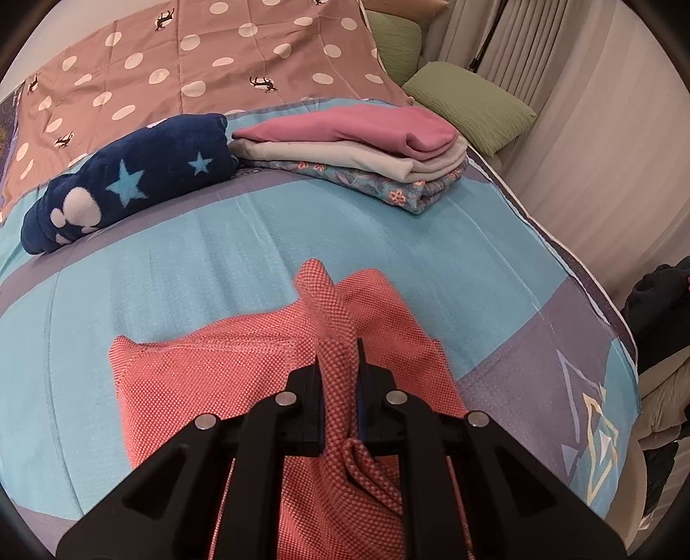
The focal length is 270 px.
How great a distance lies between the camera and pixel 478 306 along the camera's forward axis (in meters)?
0.215

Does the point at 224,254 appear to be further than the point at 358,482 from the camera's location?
Yes

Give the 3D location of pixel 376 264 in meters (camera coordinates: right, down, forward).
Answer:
(0.028, -0.013, 0.220)

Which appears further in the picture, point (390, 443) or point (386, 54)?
point (386, 54)

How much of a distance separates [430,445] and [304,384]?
0.048 metres

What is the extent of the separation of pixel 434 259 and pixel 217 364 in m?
0.199

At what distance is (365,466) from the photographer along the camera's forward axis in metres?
0.070

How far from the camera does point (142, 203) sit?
0.777 ft

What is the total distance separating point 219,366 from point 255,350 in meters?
0.024

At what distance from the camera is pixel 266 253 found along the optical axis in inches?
8.14

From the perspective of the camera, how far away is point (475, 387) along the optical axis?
0.558ft

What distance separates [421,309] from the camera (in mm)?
202

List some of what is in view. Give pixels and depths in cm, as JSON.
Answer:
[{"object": "bed", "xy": [173, 276], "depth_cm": 18.0}, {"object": "navy star blanket", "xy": [130, 190], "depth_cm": 21.7}, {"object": "coral knit garment", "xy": [207, 379], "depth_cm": 12.9}]

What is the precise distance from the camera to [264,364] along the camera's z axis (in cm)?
13.7

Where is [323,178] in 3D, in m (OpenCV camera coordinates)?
(-0.021, -0.113, 0.282)

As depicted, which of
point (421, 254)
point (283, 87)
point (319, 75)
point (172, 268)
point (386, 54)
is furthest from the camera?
point (386, 54)

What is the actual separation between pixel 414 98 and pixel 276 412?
3.905 ft

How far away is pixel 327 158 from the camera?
249 millimetres
